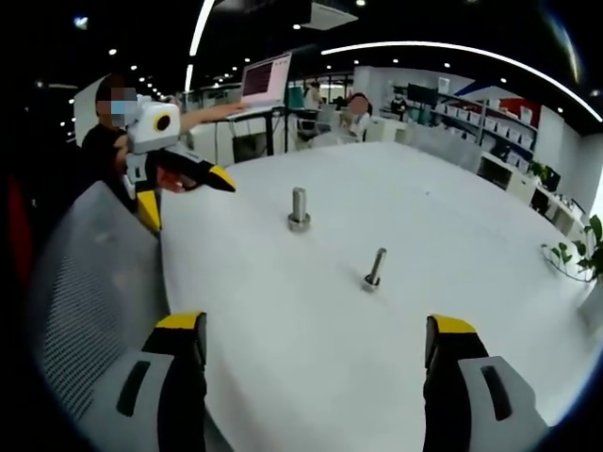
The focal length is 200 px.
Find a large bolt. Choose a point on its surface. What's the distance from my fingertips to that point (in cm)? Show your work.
Where the fingertips would meet: at (313, 321), depth ≈ 12.5 cm
Large bolt: at (298, 218), depth ≈ 30.6 cm
Forward = object depth - fingertip depth = 30.6 - 12.5 = 18.1 cm
Right of the fingertips ≈ -1.9 cm
Down from the fingertips ≈ -8.0 cm
Distance = √(forward² + right² + down²) = √(18.1² + (-1.9)² + (-8.0)²) = 19.9 cm
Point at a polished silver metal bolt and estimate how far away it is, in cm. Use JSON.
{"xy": [371, 282], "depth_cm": 21.6}
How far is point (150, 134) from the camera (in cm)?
17.4
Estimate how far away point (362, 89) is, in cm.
416.9
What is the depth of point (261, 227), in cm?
32.5
